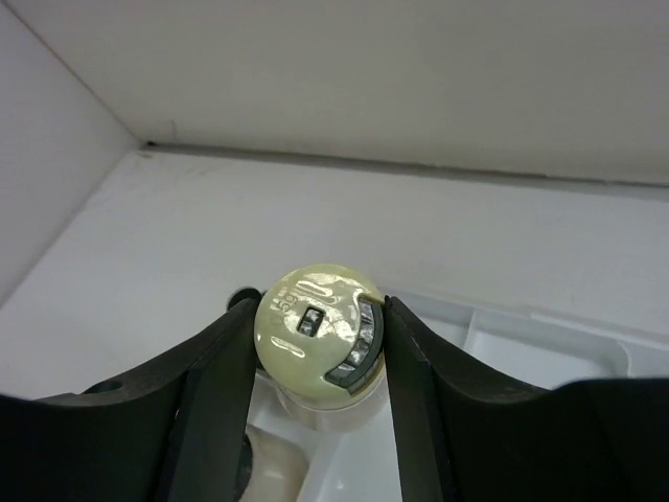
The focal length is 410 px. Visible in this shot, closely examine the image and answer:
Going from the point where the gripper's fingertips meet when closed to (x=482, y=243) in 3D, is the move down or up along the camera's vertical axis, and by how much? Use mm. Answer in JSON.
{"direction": "up", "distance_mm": 29}

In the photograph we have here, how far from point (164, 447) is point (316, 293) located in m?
0.081

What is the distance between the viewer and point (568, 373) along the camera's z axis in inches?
11.71

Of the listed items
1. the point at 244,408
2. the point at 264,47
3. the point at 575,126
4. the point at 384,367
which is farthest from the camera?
the point at 264,47

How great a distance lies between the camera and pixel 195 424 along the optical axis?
0.255 feet

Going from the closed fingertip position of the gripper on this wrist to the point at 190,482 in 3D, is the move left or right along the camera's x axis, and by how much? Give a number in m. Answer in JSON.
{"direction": "left", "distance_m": 0.022}

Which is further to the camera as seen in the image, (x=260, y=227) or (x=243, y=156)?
(x=243, y=156)

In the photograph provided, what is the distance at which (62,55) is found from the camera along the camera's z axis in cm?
58.0

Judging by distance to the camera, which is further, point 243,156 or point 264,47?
point 243,156

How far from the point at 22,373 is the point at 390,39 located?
1.809 feet

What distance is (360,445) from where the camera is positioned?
31.9 cm

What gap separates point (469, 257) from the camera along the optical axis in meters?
0.379

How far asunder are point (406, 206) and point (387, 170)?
2.44 inches

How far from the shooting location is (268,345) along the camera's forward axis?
0.439ft

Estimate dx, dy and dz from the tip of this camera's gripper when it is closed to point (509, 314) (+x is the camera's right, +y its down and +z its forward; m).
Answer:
(0.132, 0.025, 0.152)

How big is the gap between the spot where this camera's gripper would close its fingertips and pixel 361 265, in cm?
26.6

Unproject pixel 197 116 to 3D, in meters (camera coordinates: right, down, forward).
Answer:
(-0.195, -0.192, 0.575)

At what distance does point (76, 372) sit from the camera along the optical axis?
0.460 m

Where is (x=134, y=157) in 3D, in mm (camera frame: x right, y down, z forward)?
(-332, -159, 675)

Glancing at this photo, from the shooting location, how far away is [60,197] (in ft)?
2.026

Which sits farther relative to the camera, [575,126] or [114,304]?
[114,304]

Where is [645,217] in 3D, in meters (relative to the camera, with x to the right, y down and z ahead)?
(0.262, -0.031, 0.346)

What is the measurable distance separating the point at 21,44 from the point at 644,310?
30.26 inches

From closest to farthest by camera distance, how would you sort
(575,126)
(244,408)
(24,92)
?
1. (244,408)
2. (575,126)
3. (24,92)

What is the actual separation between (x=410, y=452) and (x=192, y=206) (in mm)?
518

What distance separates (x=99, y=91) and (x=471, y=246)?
591mm

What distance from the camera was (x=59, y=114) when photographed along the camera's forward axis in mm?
598
